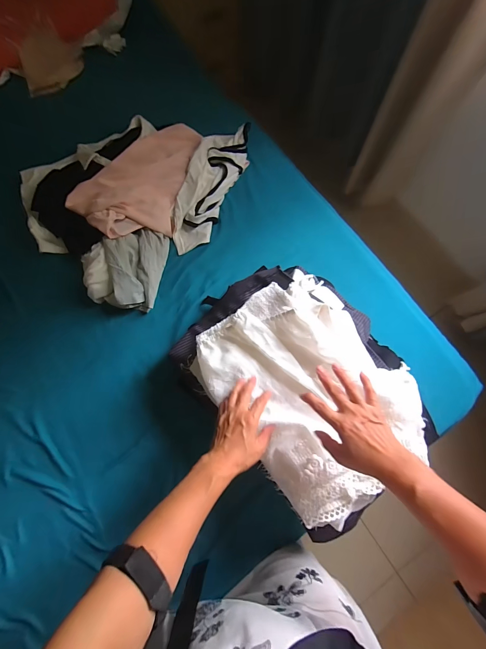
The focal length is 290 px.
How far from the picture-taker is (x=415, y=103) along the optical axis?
911mm

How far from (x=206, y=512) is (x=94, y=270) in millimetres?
595

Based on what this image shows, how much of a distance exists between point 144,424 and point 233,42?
167.0cm

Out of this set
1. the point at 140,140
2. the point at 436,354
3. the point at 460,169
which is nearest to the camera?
the point at 436,354

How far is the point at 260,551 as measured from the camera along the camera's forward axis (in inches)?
23.88

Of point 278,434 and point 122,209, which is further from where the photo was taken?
point 122,209

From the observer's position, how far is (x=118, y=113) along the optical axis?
1.393 m

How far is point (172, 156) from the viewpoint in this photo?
85.1 centimetres

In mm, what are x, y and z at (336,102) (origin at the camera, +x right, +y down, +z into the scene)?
(353, -840, 1115)

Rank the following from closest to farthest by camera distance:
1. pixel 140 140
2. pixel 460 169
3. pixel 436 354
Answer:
1. pixel 436 354
2. pixel 140 140
3. pixel 460 169

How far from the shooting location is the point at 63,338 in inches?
28.31

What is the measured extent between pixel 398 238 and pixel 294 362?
118.2 cm

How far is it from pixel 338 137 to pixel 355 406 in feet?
3.896

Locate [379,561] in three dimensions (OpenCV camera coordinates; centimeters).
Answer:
(48.5, 83.9, 104.5)

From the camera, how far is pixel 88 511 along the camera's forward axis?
2.067 ft

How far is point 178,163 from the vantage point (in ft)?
2.755

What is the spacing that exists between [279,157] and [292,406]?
72.1cm

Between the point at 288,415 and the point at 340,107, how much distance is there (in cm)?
118.6

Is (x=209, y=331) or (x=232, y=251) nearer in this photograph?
(x=209, y=331)

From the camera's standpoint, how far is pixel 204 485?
36.0 centimetres

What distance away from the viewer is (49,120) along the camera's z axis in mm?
1172

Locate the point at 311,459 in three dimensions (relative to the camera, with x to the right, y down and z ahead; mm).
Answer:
(111, 217, 474)

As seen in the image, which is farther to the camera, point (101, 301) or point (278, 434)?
point (101, 301)
